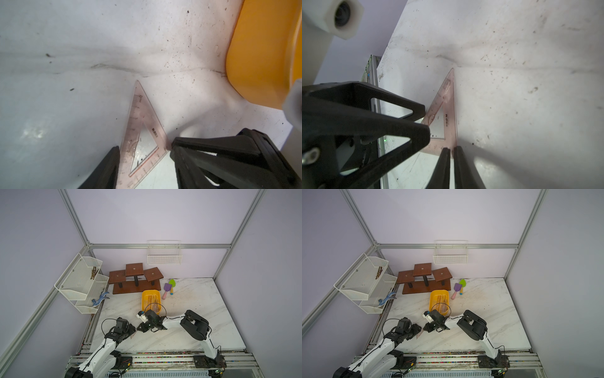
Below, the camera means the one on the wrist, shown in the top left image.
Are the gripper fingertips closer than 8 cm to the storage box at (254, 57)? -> No
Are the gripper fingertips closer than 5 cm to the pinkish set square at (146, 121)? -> Yes
